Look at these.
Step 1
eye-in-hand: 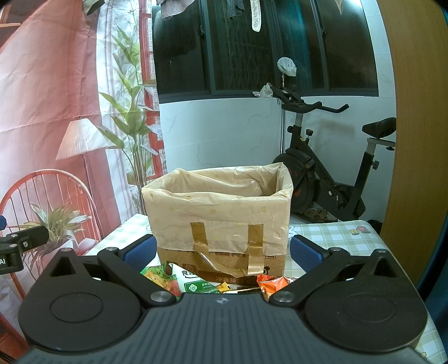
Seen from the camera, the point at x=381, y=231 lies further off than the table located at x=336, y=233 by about 12.0 cm.
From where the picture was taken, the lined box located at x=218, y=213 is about 36.7 cm away.
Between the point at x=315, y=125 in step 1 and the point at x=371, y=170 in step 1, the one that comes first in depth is the point at x=371, y=170 in step 1.
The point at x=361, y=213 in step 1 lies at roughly 109.1 cm from the camera.
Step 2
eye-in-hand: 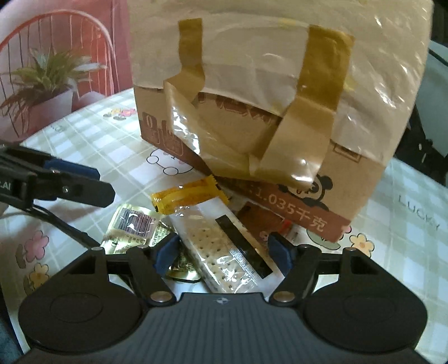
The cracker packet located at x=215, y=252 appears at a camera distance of 12.4 cm.
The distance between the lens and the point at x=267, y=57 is 11.5 cm.
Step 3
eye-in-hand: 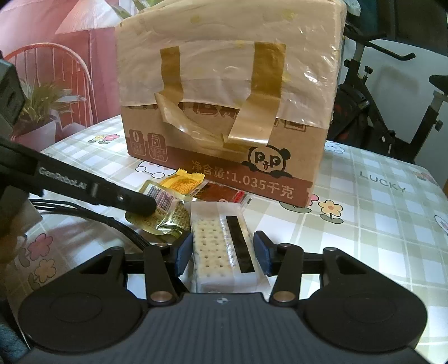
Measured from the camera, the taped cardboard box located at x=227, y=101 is 19.1 cm away.
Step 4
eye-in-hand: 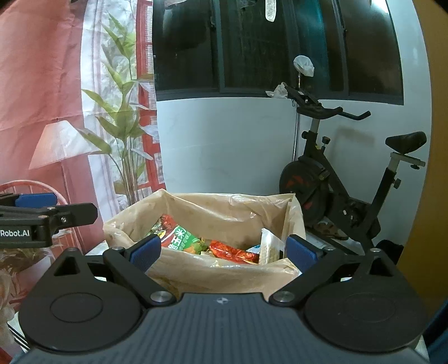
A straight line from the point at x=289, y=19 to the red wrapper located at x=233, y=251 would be 205.2 cm long.
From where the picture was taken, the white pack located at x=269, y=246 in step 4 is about 31.4 cm away.
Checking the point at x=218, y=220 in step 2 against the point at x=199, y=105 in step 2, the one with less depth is the point at x=218, y=220 in step 2.
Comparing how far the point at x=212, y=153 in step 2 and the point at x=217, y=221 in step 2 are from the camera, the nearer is the point at x=212, y=153 in step 2.
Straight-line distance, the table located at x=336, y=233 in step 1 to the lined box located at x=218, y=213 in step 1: 41.9 cm.
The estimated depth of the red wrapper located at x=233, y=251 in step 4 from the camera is 33.1 cm.
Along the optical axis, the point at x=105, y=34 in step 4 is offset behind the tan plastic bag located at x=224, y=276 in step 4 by 30.0 cm.
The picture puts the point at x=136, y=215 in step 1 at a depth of 81.6 cm.
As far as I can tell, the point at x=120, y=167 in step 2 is 24.4 cm from the camera.
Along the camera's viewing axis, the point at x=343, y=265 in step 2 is 6.6 cm out.
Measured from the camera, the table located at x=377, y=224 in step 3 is 18.5 cm away.
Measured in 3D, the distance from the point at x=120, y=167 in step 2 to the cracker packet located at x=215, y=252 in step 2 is 18.5 cm.
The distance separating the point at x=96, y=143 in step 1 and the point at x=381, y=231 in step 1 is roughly 118.4 cm.
